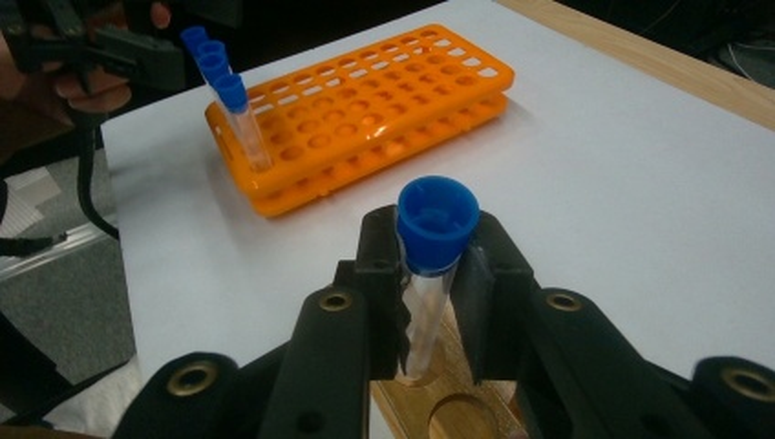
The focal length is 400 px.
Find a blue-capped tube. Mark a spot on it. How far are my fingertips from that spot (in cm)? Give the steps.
Where the fingertips would meet: at (418, 242), depth ≈ 11.2 cm
Blue-capped tube: at (229, 86), depth ≈ 23.1 cm
Ahead = object depth − fingertip depth = 23.1 − 11.2 = 11.9 cm
Right of the fingertips ≈ -10.1 cm
Down from the fingertips ≈ -8.4 cm
Distance = √(ahead² + right² + down²) = √(11.9² + (-10.1)² + (-8.4)²) = 17.7 cm
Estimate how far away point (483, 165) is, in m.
0.332
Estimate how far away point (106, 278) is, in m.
1.097
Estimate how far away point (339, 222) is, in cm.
30.6
